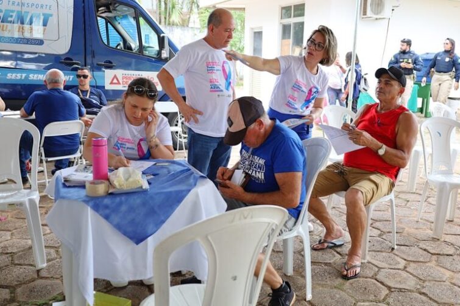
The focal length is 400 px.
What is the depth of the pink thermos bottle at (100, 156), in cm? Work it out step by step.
Edge pixels: (99, 137), (100, 180)
Physical size ~ 17.5 cm
Size in the image = sqrt((100 - 99)**2 + (180 - 137)**2) = 43 px
Depth = focal length * physical size / size in the image = 400 * 17.5 / 43 = 162.8 cm
